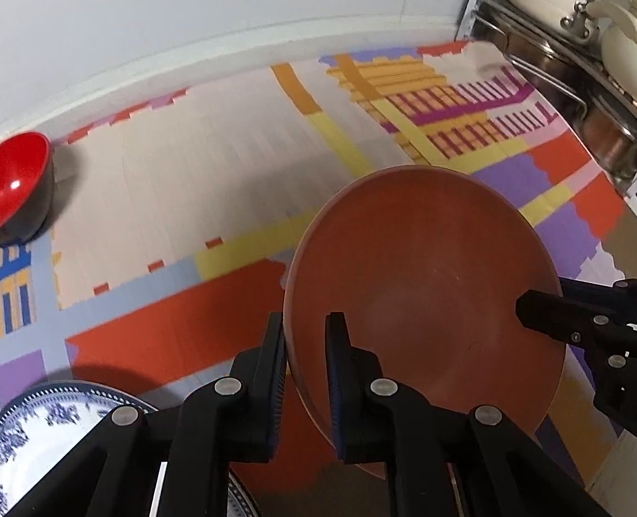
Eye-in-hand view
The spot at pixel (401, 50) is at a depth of 43.0 cm.
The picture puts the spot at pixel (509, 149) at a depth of 35.8 cm.
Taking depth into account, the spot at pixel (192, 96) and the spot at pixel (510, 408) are 39.0 cm apart.
